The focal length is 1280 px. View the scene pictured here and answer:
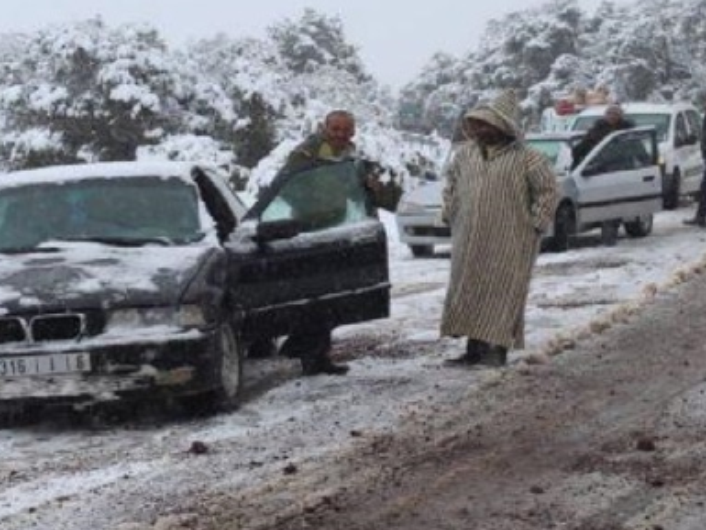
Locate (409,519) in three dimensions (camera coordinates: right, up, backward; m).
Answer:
(0.20, -0.92, -4.64)

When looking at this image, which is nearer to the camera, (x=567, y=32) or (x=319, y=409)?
(x=319, y=409)

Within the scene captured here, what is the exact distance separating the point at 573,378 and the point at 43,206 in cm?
325

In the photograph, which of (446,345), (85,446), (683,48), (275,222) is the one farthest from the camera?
(683,48)

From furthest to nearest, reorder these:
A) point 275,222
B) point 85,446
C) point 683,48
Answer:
point 683,48 > point 275,222 > point 85,446

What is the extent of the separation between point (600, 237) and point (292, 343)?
9.33 m

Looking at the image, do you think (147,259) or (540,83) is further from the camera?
(540,83)

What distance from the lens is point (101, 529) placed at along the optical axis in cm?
459

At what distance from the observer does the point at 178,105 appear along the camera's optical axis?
27346 mm

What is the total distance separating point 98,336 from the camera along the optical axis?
6.29 meters

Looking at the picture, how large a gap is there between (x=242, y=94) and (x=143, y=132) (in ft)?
8.05

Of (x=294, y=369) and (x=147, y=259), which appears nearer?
(x=147, y=259)

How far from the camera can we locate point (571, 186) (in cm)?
1578

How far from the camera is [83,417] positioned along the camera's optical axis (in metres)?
6.79

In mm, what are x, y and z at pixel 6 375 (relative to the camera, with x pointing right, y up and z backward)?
(-1697, -539, -6202)

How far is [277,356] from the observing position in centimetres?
886

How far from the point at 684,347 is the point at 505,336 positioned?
4.10 ft

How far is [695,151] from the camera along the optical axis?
69.0 ft

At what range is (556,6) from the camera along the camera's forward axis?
2963 inches

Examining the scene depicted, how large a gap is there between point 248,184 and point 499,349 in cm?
1483

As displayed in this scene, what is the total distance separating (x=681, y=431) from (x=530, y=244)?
2325mm

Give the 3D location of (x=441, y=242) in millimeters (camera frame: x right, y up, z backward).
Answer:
(1069, 269, -15568)

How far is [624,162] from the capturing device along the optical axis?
1653 centimetres
